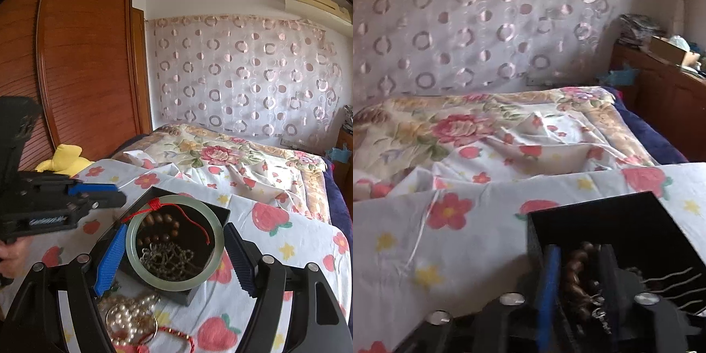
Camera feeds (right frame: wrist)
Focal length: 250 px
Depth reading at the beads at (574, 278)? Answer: 184mm
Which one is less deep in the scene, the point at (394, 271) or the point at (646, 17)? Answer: The point at (394, 271)
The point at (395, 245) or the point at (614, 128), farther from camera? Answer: The point at (614, 128)
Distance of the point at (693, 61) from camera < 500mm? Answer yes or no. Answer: No
